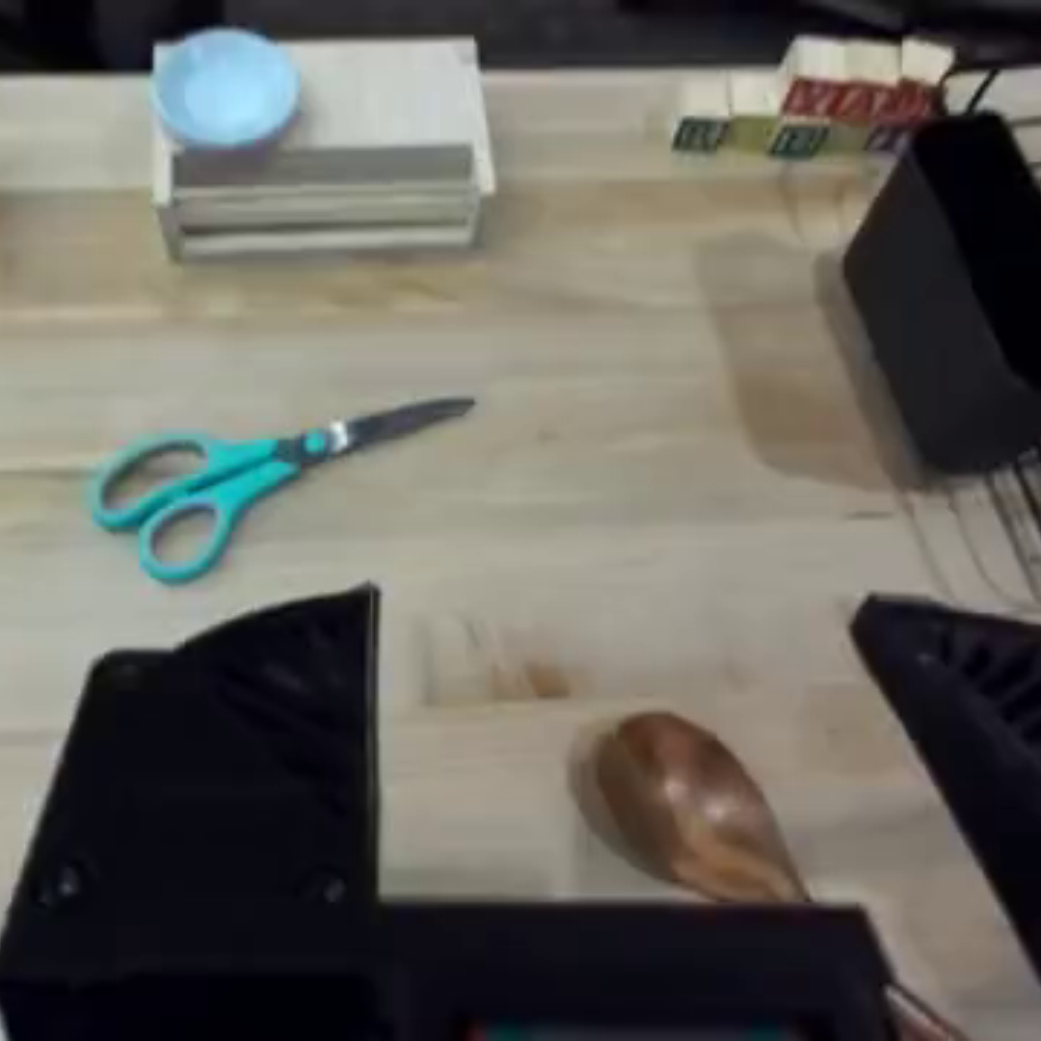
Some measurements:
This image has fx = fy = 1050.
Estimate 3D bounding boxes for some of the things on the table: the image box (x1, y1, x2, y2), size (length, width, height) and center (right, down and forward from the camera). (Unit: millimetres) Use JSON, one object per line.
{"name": "white wooden box", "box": [153, 38, 494, 260], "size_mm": [181, 107, 52], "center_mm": [-112, -209, 598]}

